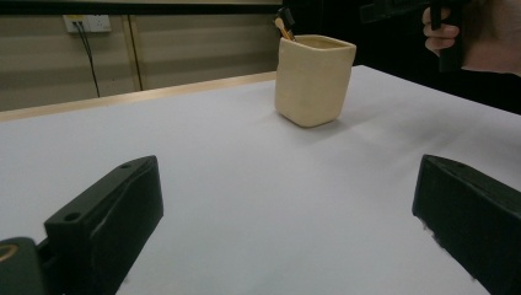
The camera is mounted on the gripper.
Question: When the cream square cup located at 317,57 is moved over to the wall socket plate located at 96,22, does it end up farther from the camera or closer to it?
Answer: farther

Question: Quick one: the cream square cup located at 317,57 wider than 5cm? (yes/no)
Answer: yes

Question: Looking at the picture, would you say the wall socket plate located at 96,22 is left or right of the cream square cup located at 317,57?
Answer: left

